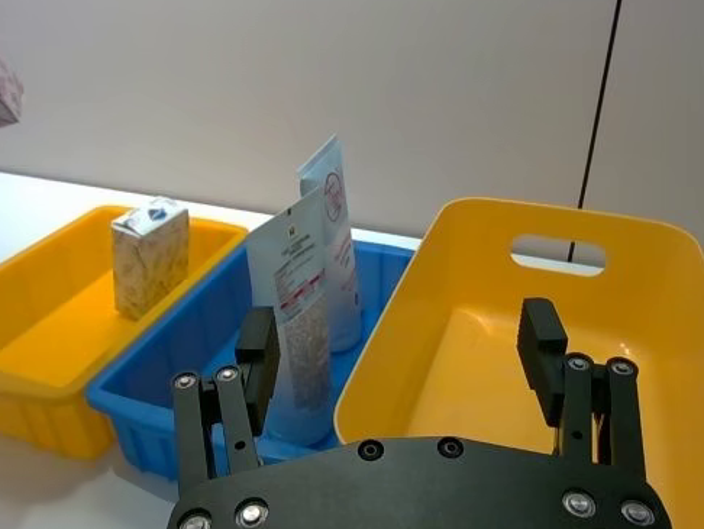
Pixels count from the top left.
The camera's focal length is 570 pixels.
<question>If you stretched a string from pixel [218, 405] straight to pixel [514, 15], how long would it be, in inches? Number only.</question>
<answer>19.4</answer>
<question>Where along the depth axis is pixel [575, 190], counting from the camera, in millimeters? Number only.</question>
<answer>591</answer>
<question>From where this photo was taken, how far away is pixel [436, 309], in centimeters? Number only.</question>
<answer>49.2</answer>
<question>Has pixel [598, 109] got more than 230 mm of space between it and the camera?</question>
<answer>Yes</answer>
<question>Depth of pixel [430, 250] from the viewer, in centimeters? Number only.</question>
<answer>44.9</answer>
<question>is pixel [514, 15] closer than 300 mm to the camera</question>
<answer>No</answer>
